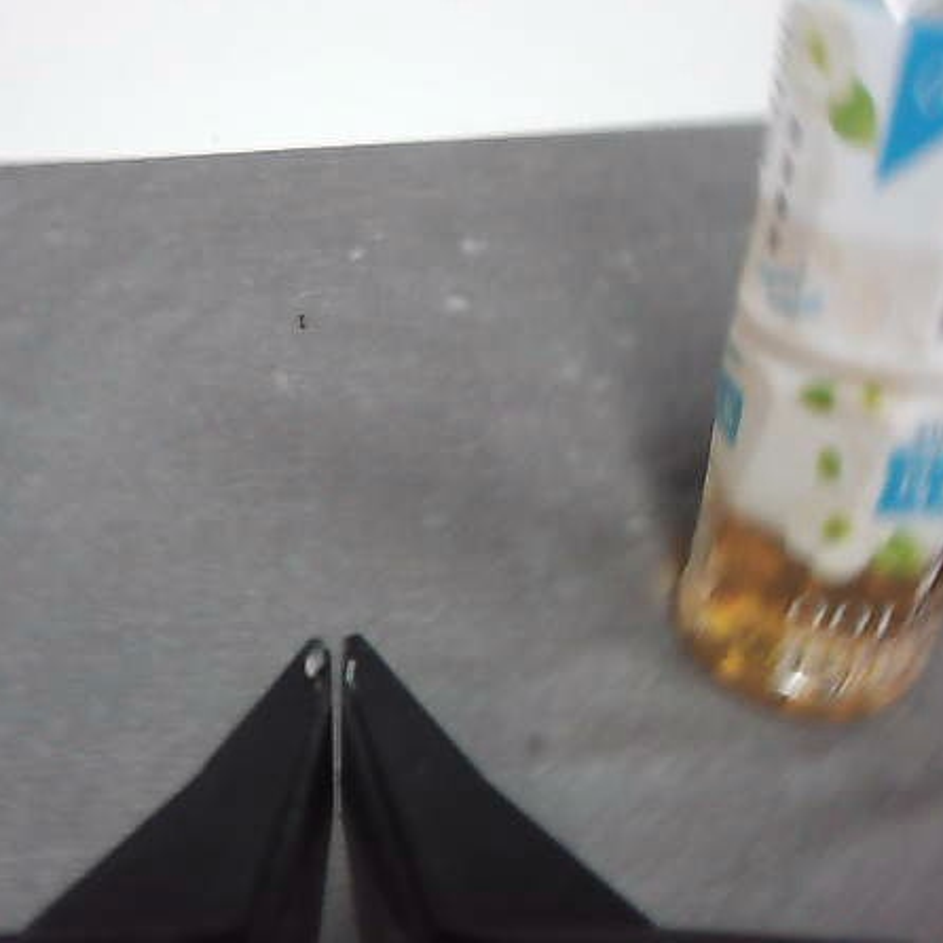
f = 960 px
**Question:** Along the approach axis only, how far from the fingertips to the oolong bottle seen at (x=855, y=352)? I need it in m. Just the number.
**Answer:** 0.087

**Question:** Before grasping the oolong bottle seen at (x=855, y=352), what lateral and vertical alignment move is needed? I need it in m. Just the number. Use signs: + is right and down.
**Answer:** (0.105, -0.018)

